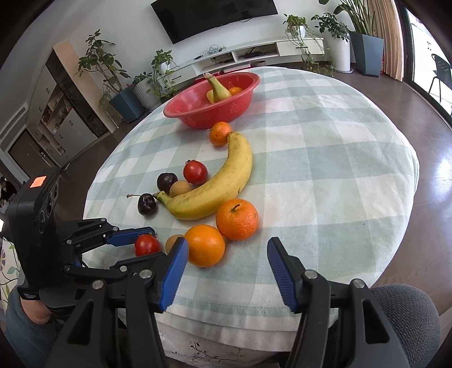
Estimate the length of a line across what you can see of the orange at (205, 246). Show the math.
Actual size ≈ 3.7 cm
Edges: (202, 224), (209, 266)
Size in pixels = √((209 − 202)² + (266 − 224)²) = 43 px
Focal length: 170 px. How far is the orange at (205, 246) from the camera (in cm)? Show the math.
Depth = focal length × actual size / size in pixels = 170 × 3.7 / 43 = 14.6 cm
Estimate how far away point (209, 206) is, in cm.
17.3
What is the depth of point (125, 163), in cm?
34.3
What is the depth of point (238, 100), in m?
0.245
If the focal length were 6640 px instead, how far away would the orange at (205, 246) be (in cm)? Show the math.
Depth = focal length × actual size / size in pixels = 6640 × 3.7 / 43 = 571.3 cm
